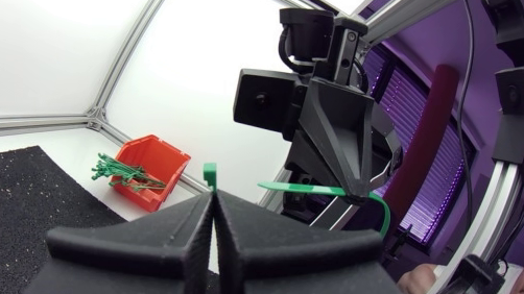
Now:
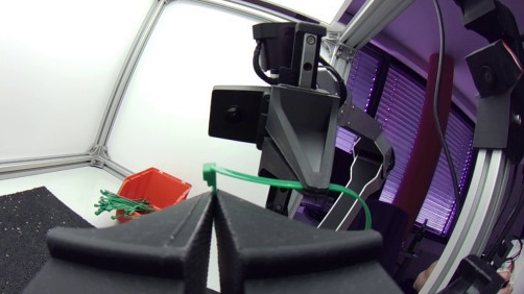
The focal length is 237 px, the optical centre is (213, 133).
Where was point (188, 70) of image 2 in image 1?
[199, 40]
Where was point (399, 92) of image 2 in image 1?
[400, 95]
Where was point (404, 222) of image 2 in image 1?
[391, 223]
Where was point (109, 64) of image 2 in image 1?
[118, 25]
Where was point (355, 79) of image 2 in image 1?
hidden
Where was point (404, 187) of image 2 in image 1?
[392, 189]
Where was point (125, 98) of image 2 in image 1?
[130, 62]
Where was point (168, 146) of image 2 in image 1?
[169, 115]
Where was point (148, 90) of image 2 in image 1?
[155, 56]
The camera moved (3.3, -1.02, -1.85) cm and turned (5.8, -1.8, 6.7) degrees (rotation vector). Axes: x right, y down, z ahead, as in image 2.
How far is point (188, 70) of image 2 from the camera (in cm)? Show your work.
Same point in image 1: (199, 40)
Lens distortion: too large to triangulate
Depth by eye ~ 83.6 cm
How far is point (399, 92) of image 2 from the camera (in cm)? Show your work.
Same point in image 1: (400, 95)
Lens distortion: too large to triangulate
Depth by eye ~ 216.2 cm
